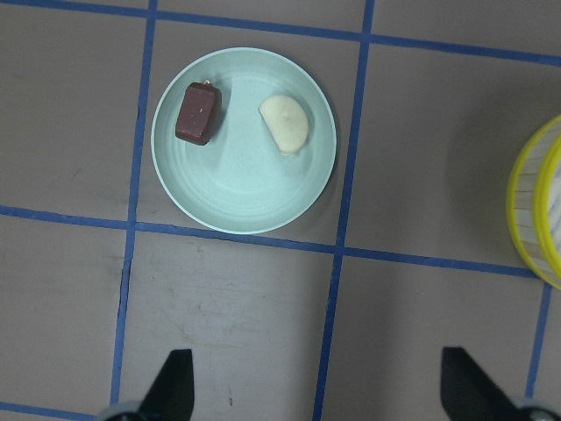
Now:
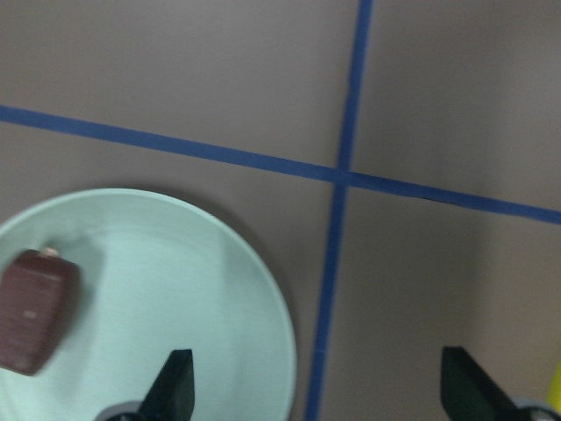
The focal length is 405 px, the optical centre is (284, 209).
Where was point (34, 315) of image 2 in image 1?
[202, 110]
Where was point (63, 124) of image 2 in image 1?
[202, 18]
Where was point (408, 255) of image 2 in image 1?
[409, 86]
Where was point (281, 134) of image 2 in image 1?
[327, 13]
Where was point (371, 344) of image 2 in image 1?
[386, 141]
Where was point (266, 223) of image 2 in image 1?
[320, 69]
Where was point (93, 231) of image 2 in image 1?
[223, 76]
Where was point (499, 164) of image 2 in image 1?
[472, 23]
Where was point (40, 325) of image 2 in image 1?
[205, 117]
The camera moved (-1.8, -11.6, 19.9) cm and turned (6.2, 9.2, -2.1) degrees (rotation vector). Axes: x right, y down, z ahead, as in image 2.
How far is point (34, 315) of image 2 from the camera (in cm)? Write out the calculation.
Same point in image 1: (202, 110)
Lens distortion: small
With the camera's turn undone = (202, 110) rotated by (-6.2, -9.2, 2.1) degrees = (137, 148)
Shift in y = 148 − 315 = -167 px
Pixels from centre = 148 − 209 = -61 px
Depth = (focal length × move down − pixels from centre × move ahead) / shift = (405 × (-11.6) − (-61) × 19.9) / (-167) = (-4698 − (-1213.9)) / (-167) = -3484.1 / (-167) = 20.9 cm
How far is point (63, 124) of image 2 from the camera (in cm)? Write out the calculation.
Same point in image 1: (202, 18)
Lens distortion: small
With the camera's turn undone = (202, 18) rotated by (-6.2, -9.2, 2.1) degrees = (143, 58)
Shift in x = 143 − 63 = 80 px
Pixels from centre = 143 − 284 = -141 px
Depth = (focal length × move right − pixels from centre × move ahead) / shift = (405 × (-1.8) − (-141) × 19.9) / 80 = (-729 − (-2805.9)) / 80 = 2076.9 / 80 = 26.0 cm
